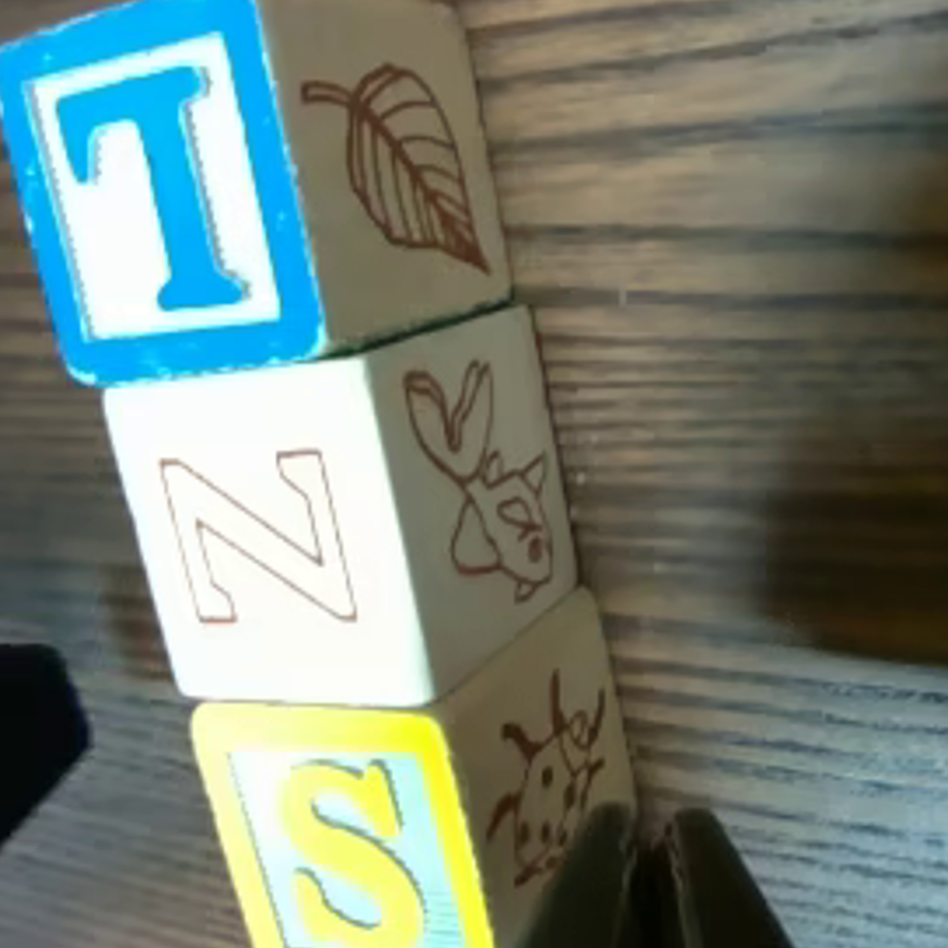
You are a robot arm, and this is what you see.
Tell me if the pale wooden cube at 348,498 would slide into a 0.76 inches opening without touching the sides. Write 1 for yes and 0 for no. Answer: 0
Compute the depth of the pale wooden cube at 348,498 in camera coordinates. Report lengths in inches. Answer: Maybe 3.7 inches.
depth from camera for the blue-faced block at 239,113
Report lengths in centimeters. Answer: Somewhere near 8.7 centimeters.
